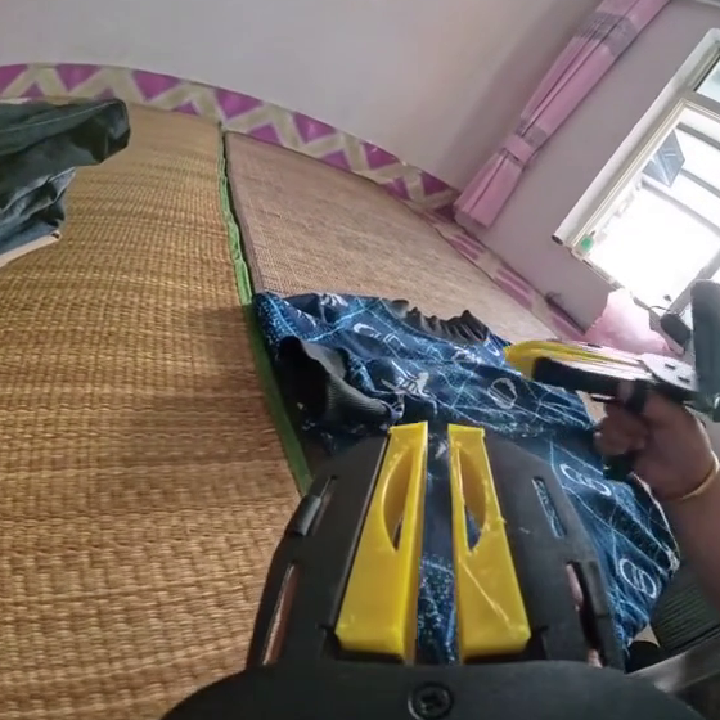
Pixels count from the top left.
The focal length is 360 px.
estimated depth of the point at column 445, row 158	244 cm.
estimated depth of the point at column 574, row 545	6 cm.
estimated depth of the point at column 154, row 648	16 cm.
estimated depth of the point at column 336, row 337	52 cm.
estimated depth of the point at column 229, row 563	23 cm.
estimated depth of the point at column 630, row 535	44 cm.
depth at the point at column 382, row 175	241 cm.
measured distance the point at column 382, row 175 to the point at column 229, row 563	262 cm.
